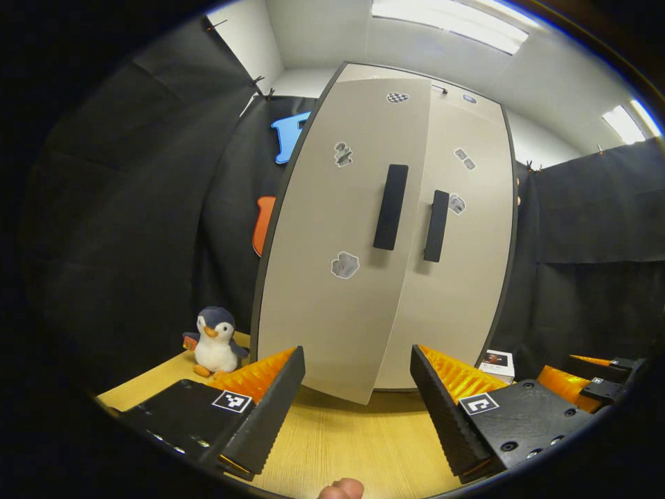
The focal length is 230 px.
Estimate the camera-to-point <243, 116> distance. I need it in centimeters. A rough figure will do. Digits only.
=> 101
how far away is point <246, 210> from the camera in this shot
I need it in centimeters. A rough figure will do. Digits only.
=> 97
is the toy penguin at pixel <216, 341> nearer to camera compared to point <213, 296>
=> Yes
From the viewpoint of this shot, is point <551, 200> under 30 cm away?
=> No
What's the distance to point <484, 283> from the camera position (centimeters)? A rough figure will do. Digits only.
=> 40
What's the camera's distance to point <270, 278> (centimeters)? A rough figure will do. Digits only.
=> 43
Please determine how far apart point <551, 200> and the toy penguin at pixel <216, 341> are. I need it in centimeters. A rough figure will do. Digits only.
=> 177
